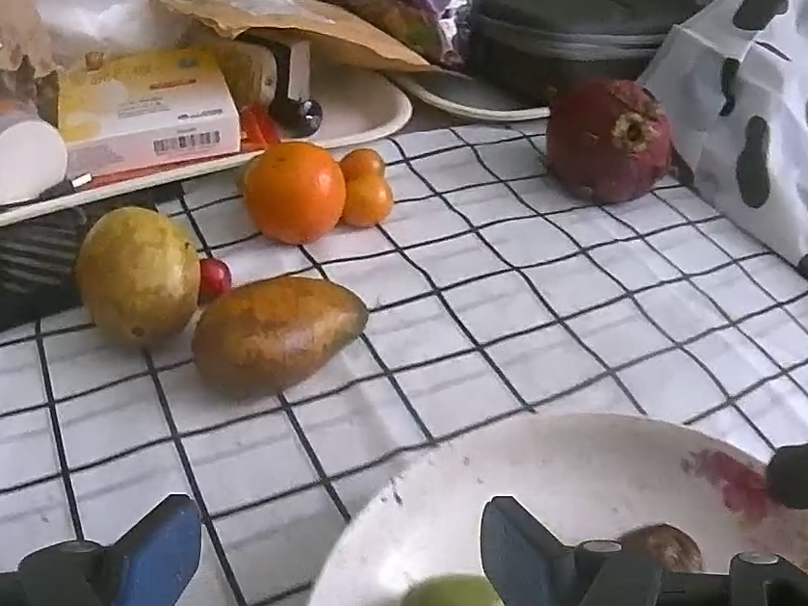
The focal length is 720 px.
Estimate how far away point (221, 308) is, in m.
0.281
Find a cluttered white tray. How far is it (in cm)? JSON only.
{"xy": [348, 129], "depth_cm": 45.6}
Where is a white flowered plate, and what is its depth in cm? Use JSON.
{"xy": [589, 476], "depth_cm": 24.8}
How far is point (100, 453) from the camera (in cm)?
27.0
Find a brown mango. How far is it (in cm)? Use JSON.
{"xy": [274, 332], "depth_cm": 27.5}
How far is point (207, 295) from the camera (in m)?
0.329
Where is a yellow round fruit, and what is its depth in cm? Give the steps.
Position in the image: (136, 275)
Edges: (125, 347), (152, 209)
Span in pixels = √((152 - 125)² + (347 - 209)²) = 141 px
Real span ≈ 6.0 cm
Depth = focal length · real span / span in pixels = 720 · 6.0 / 141 = 30.6 cm
